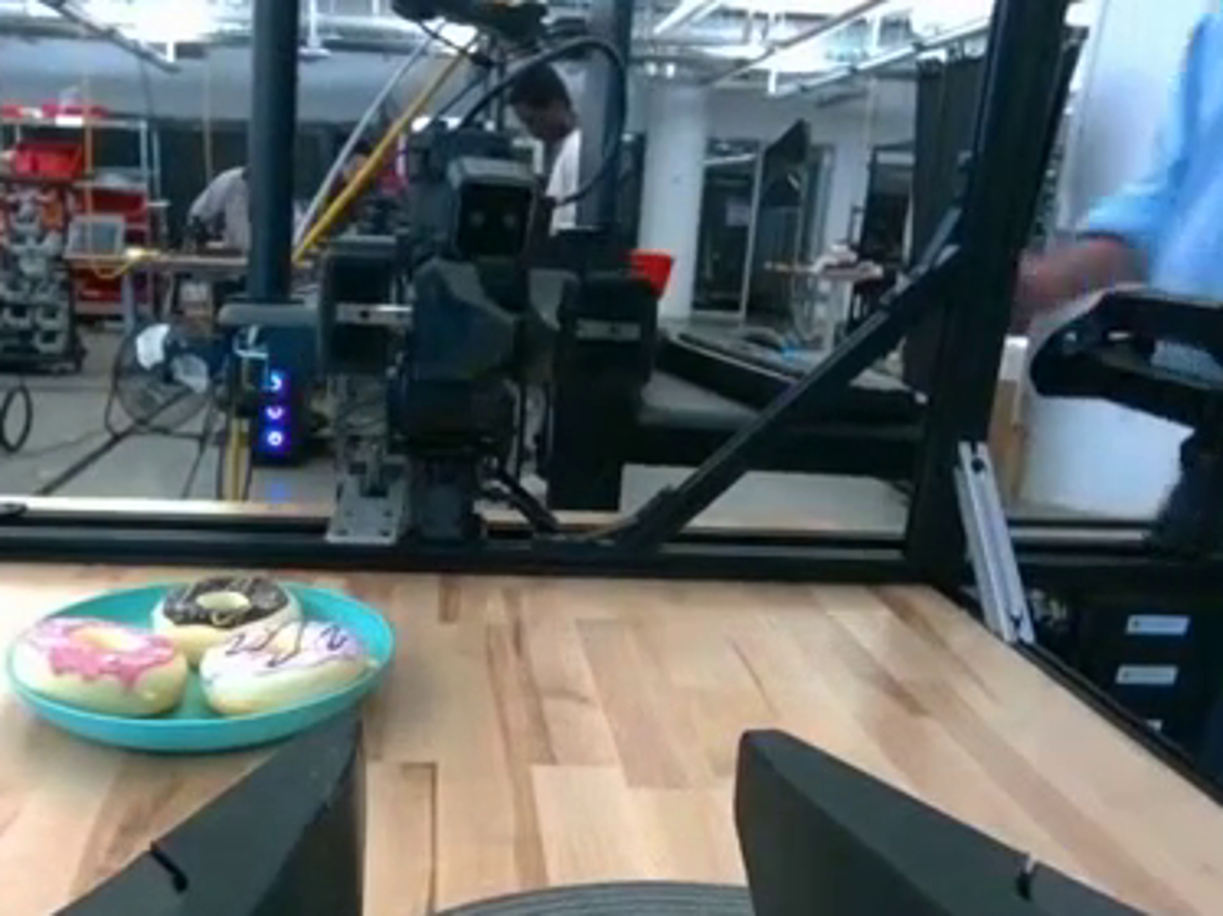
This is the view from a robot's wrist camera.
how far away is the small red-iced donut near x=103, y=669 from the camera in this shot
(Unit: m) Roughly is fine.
0.45 m

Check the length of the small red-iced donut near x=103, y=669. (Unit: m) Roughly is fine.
0.08 m

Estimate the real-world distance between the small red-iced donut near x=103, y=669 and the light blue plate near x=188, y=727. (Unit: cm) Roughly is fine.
5 cm

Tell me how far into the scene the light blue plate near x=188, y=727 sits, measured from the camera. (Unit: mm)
432 mm

